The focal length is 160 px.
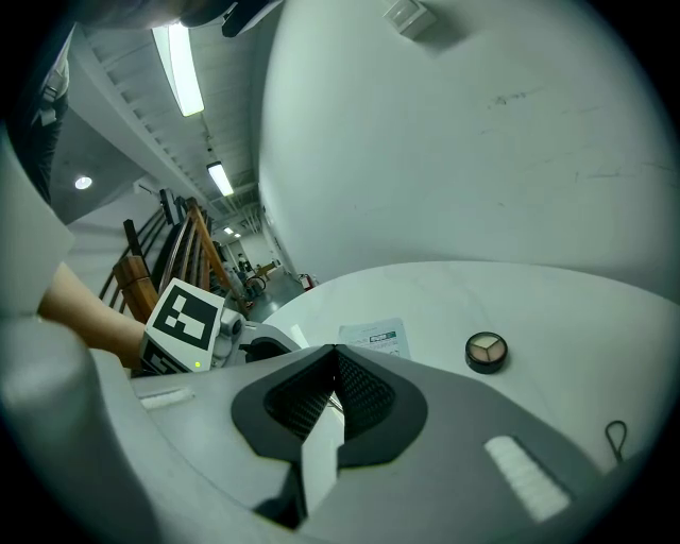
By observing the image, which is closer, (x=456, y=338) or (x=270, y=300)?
(x=456, y=338)

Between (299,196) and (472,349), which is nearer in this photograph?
(472,349)

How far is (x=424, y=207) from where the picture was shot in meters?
0.376

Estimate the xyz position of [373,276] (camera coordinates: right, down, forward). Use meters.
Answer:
(0.106, 0.021, 0.473)

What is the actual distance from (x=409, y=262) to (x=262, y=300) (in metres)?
3.446

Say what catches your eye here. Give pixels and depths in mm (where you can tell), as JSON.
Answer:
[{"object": "round compact", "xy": [486, 352]}, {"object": "printed sachet", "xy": [375, 338], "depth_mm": 243}]

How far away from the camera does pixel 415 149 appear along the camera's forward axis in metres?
0.311

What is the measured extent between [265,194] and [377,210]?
2596mm

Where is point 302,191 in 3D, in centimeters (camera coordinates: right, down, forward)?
(-24.6, -54.2, 103.9)

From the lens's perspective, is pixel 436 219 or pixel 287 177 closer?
pixel 436 219

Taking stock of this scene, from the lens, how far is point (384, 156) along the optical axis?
39.8 centimetres

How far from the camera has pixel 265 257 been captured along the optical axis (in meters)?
4.057

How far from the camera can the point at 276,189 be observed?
5.342ft

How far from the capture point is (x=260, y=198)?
10.140 ft

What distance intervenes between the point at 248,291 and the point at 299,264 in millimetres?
2008

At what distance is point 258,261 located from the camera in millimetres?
3978

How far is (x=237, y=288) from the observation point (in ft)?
9.421

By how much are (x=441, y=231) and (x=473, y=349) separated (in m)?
0.315
